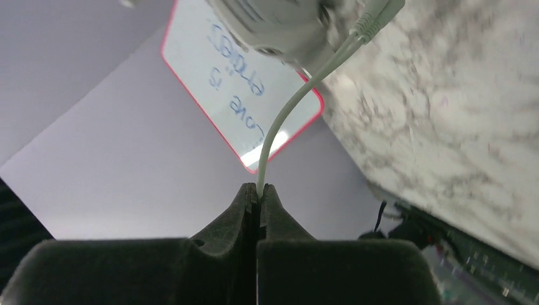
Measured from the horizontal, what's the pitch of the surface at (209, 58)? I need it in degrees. 48°.
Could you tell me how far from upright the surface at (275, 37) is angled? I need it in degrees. 19°.
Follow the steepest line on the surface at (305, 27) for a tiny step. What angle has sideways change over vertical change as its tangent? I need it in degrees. 5°.
